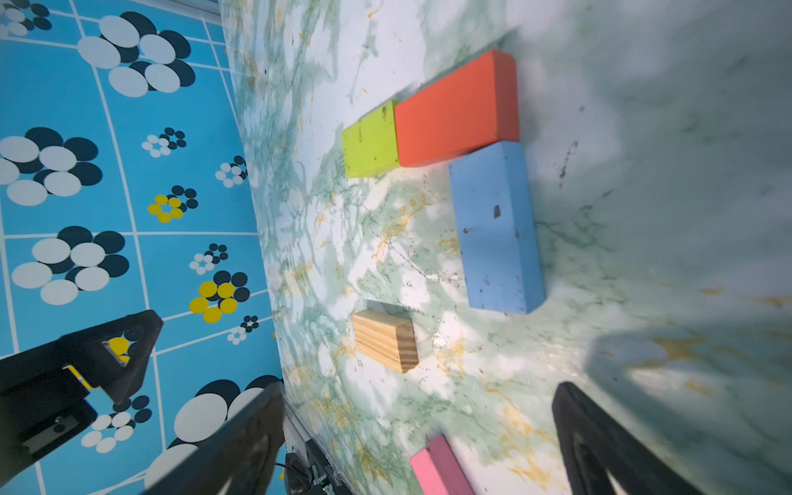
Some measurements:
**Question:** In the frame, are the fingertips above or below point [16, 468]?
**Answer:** In the frame, the fingertips are above point [16, 468].

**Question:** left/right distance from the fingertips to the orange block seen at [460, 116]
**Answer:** Around 1.9 centimeters right.

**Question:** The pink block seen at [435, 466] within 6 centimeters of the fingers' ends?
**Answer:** No.

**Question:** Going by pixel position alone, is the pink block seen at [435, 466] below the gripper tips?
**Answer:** Yes.

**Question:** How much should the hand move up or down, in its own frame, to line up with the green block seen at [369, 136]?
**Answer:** It's 6.7 centimeters up.

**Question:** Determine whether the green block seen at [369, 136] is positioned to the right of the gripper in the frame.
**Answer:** No.

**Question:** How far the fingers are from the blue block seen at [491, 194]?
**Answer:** 7.4 centimeters in a straight line.

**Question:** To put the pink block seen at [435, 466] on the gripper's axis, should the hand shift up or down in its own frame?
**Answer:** Move the gripper down.

